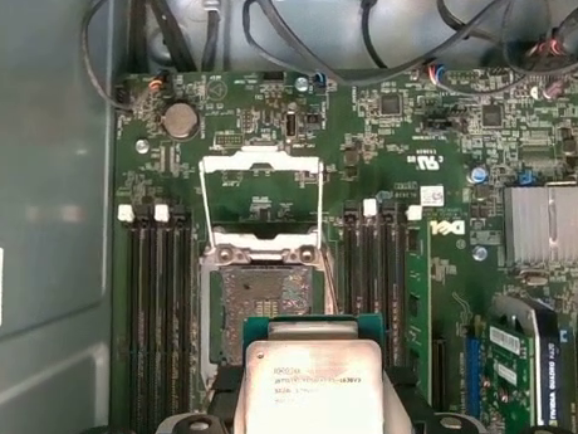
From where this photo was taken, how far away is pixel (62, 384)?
24.3 cm.

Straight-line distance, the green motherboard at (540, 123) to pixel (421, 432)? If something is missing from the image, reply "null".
22.8 cm.

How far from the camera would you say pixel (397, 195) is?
28.7 cm.

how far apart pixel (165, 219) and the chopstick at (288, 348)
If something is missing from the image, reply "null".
null

